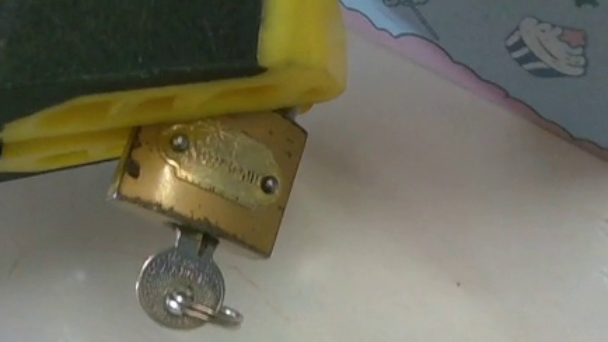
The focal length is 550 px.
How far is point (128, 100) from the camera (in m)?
0.070
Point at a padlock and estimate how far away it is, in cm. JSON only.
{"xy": [212, 177], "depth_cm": 9.4}
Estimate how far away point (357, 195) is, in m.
0.139
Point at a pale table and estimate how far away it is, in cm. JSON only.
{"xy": [475, 318], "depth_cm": 12.7}
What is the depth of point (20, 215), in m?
0.155
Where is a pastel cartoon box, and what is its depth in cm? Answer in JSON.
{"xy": [517, 37], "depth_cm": 11.2}
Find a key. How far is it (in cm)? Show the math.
Pixel: (178, 285)
Opposite edges: (139, 299), (220, 273)
Size in the image = √((220 − 139)² + (299 − 273)²) = 85 px
Physical size ≈ 1.5 cm
Distance = focal length × physical size ÷ size in the image = 550 × 1.5 ÷ 85 = 9.7 cm
